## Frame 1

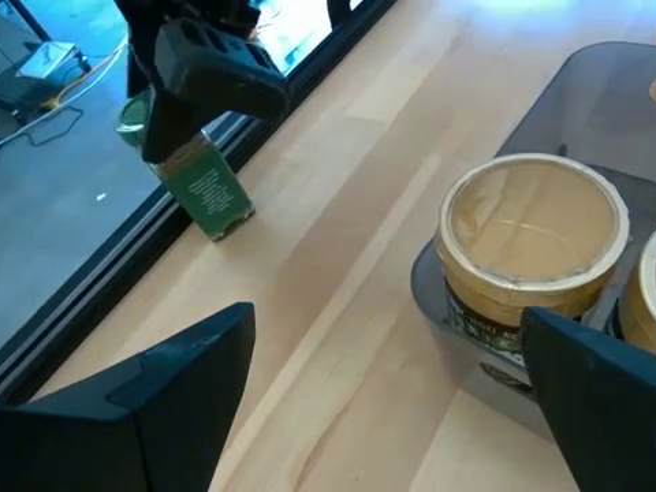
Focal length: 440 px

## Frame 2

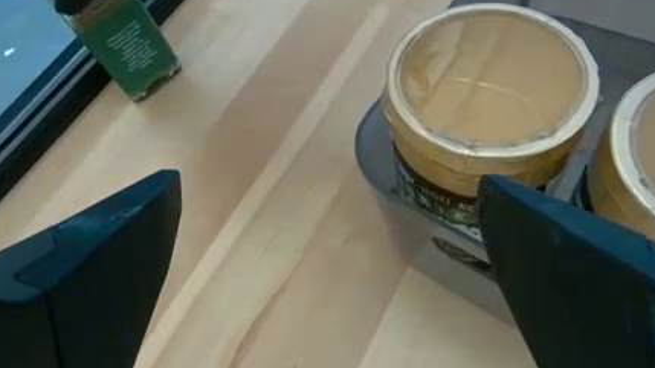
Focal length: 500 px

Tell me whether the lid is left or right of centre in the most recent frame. Right
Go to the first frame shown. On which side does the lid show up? Right
